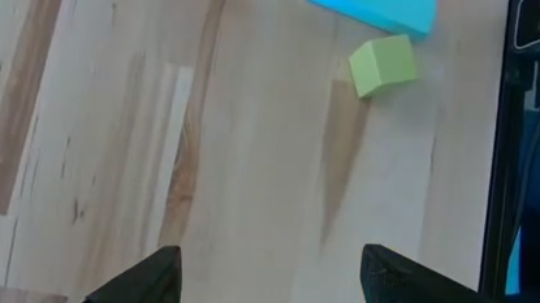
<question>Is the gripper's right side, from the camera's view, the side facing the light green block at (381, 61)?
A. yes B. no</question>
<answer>A. yes</answer>
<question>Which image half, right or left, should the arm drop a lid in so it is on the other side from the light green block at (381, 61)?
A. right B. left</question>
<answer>B. left</answer>
